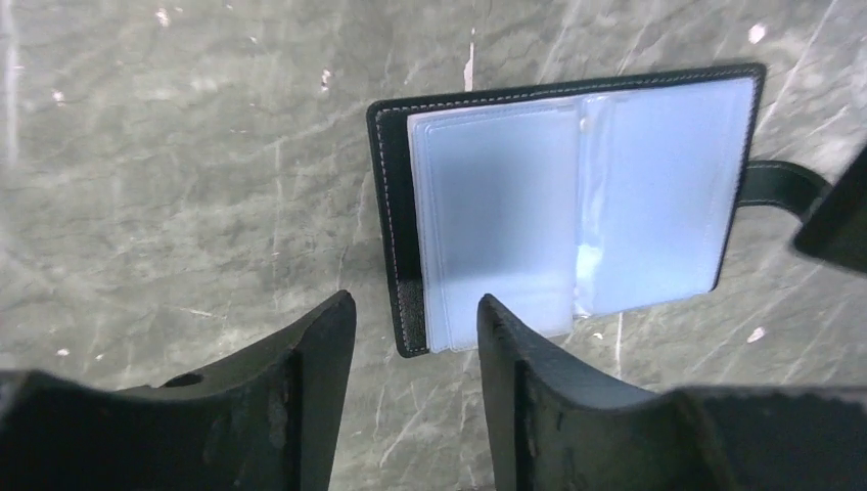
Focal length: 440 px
Operator: fingertips to the card holder at 558,186 under 50 mm? Reply YES or NO.
Robot: NO
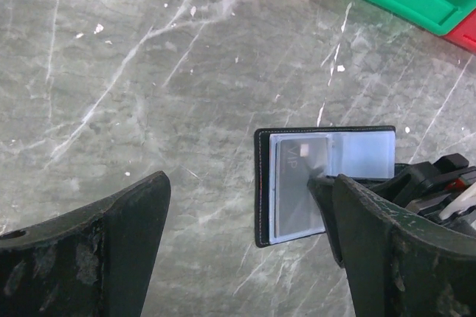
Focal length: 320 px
Operator: fingertips to the card holder at 301,154 under 200 mm? Reply YES or NO.
Robot: YES
